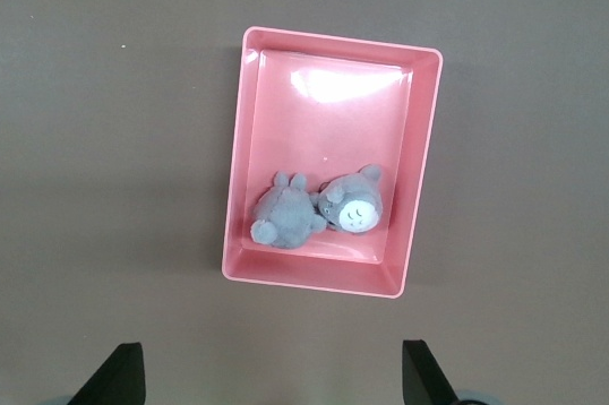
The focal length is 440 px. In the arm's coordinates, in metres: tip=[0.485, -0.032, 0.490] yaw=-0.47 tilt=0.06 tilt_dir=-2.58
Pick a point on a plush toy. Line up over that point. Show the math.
Plush toy: at (285, 216)
Spot straight below the gripper: (302, 175)
Offset right in the picture: about -0.022 m
Offset up in the picture: about -0.050 m
Picture right, in the arm's axes = (cos(yaw), sin(yaw)) = (cos(-0.47), sin(-0.47)) = (0.892, -0.453)
Picture up, in the arm's axes = (-sin(yaw), cos(yaw)) = (0.453, 0.892)
Move = offset right * picture right + offset up * picture up = -0.022 * (0.892, -0.453) + (-0.050) * (0.453, 0.892) = (-0.042, -0.035) m
Goal = tip + move = (0.485, -0.032) + (-0.042, -0.035) = (0.443, -0.067) m
Distance to move = sqrt((-0.042)^2 + (-0.035)^2) = 0.055 m
Lined up before the move (within 0.02 m)? 0.055 >= 0.02, so no
